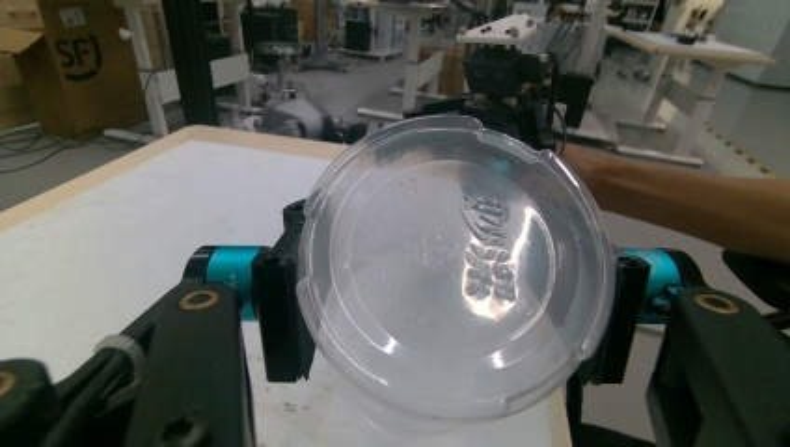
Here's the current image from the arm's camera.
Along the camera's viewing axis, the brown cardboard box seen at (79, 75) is 199.6 centimetres out.
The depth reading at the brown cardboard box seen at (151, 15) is 184.4 centimetres.
